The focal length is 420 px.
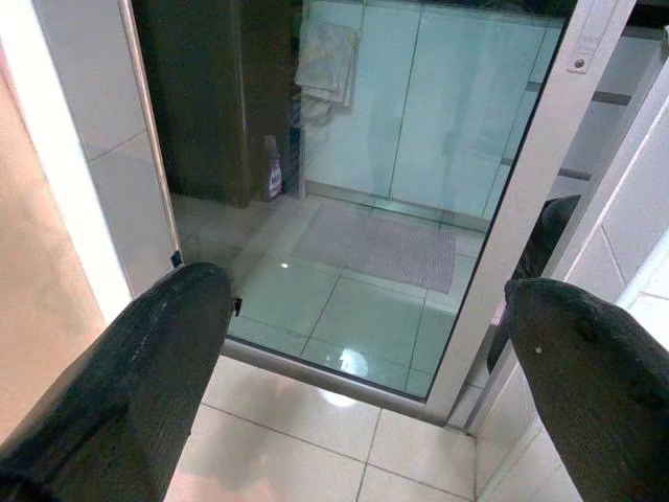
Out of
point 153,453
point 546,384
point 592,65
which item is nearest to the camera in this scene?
point 153,453

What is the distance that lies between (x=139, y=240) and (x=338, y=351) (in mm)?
467

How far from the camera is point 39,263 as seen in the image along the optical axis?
25.44 inches

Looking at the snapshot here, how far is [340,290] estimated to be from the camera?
87.9 centimetres

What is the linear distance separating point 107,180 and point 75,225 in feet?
0.332

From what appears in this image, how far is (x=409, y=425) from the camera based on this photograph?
2.918ft

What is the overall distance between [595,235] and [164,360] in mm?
573

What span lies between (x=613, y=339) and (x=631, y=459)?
1.8 centimetres

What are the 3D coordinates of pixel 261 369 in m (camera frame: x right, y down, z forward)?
(-0.171, 0.284, 0.972)

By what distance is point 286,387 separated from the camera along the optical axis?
94.3cm

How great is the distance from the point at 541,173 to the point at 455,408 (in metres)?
0.555

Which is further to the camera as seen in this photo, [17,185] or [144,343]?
[17,185]

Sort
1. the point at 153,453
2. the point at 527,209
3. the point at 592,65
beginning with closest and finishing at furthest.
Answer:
the point at 153,453 → the point at 592,65 → the point at 527,209

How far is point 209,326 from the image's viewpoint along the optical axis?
0.285 ft

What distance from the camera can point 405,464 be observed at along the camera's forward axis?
2.725ft

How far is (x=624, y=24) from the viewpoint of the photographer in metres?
0.425

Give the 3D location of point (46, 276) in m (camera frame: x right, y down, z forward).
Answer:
(-0.459, 0.048, 0.666)

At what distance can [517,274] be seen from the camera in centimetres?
66.7

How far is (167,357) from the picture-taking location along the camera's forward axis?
2.68 inches

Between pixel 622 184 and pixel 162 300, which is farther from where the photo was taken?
pixel 622 184

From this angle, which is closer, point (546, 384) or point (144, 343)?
point (144, 343)

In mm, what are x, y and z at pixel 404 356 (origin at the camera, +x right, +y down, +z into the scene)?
(140, 227, 874)

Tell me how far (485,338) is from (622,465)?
0.786 meters
